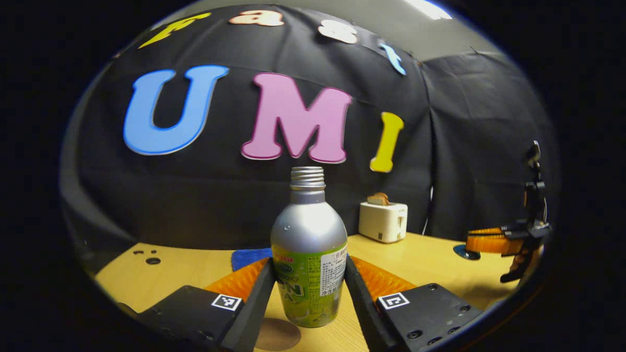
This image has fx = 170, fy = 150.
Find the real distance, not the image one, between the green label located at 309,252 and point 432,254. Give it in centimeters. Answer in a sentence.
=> The estimated distance from point 432,254 to the green label located at 309,252 is 52.9 cm.
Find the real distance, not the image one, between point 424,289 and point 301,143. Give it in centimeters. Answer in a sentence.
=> The estimated distance from point 301,143 to point 424,289 is 48.2 cm.
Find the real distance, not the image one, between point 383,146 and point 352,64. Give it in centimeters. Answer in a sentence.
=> The estimated distance from point 352,64 to point 383,146 is 43.4 cm.
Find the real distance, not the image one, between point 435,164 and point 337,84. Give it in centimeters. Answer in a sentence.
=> The estimated distance from point 337,84 to point 435,164 is 80.1 cm.
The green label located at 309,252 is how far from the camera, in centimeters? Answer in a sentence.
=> Along the camera's viewing axis, the green label located at 309,252 is 9.5 cm out.
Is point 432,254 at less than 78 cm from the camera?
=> Yes.
